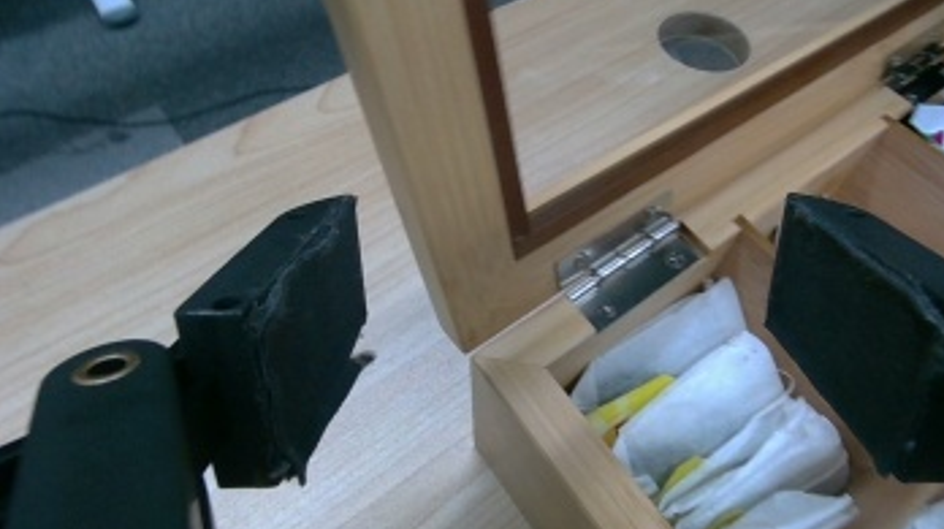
Question: What would you say the width of the hinge @ (619,269) is?
Answer: Roughly 0.7 inches.

Question: The box and the hinge @ (619,269): which one is nearer to the camera?
Answer: I'd say the hinge.

